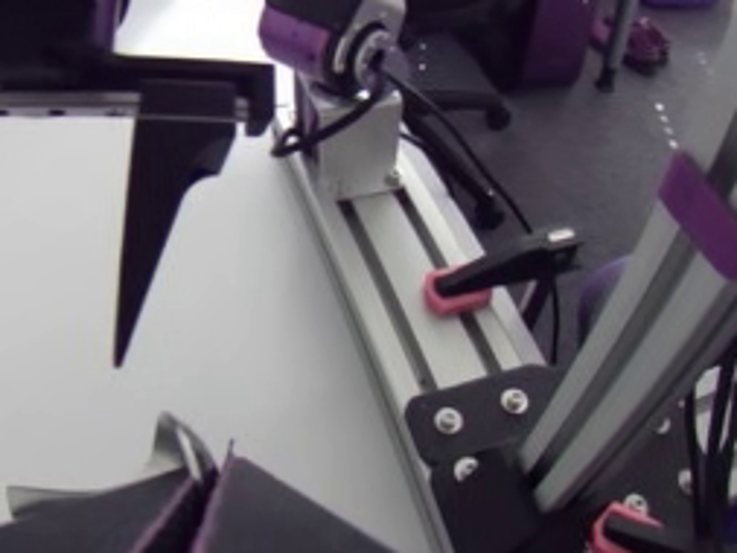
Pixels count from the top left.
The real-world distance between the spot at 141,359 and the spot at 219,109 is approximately 24.9 cm.
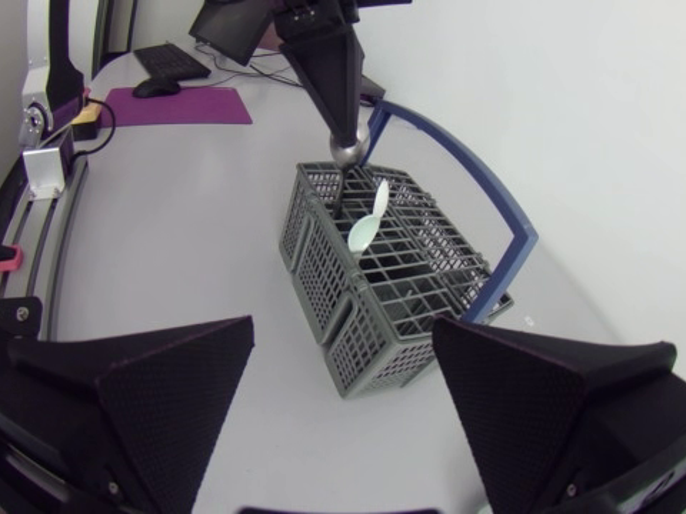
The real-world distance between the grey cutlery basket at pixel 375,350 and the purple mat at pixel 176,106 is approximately 67.4 cm.
